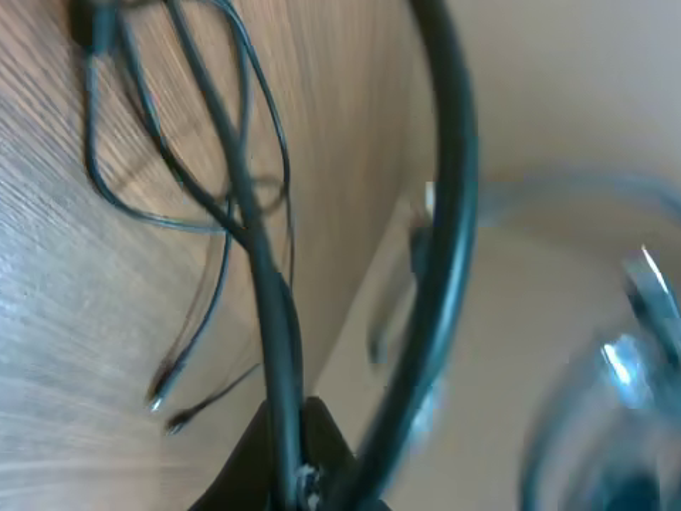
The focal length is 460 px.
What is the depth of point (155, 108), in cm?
19.8
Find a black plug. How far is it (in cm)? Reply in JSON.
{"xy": [95, 43], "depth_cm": 15.7}
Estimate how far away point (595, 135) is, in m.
0.559
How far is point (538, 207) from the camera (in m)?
0.734
